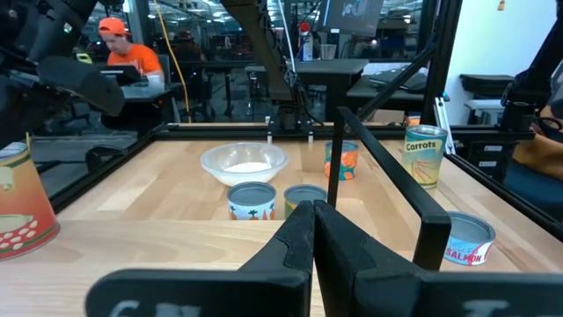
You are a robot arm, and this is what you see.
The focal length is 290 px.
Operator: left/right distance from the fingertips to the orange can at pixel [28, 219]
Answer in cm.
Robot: Left: 24.9 cm.
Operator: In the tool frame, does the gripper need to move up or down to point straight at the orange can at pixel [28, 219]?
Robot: Down.
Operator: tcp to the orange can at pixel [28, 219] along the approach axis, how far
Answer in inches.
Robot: 5.2 in.
